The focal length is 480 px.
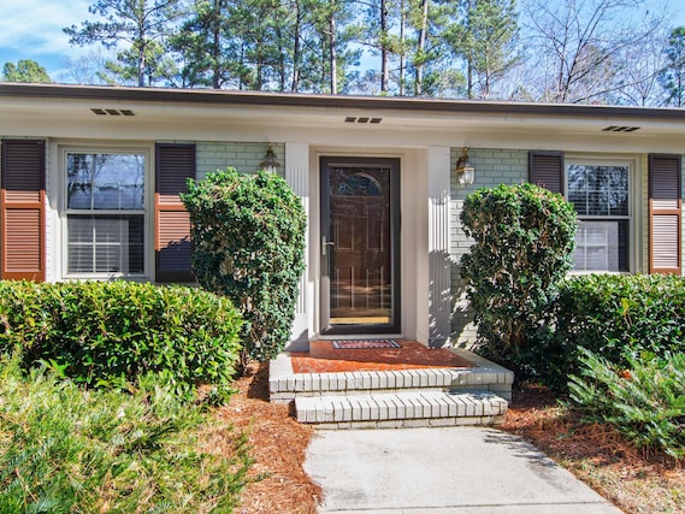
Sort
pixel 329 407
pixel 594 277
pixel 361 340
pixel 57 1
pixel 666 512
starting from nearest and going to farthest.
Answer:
pixel 666 512 → pixel 329 407 → pixel 594 277 → pixel 361 340 → pixel 57 1

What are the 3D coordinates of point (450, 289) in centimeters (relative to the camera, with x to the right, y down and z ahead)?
(120, 36, 537)

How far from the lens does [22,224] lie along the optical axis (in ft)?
15.9

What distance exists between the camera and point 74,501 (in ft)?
5.99

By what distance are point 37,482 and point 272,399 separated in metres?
2.10

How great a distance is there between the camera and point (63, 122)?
194 inches

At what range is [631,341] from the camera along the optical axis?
388cm

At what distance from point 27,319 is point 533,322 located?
4092mm

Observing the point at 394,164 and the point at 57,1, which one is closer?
the point at 394,164

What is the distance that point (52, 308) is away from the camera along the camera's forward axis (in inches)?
136

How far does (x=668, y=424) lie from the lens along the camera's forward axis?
293 cm

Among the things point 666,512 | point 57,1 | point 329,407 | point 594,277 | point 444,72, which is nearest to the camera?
point 666,512

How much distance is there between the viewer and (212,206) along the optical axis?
409 cm

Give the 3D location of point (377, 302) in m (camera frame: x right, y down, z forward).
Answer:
(0.42, 0.55, 5.78)

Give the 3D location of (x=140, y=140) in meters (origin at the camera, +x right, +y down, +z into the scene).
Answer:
(-2.11, -1.22, 5.08)

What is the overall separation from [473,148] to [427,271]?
148 cm

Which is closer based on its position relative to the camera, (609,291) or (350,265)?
(609,291)

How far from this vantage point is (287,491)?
2.57 metres

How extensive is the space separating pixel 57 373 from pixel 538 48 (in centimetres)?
1717

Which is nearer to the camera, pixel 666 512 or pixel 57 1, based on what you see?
pixel 666 512

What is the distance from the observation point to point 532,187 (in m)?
4.41

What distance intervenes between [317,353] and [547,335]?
2207mm

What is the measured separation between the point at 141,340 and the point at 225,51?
1386 cm
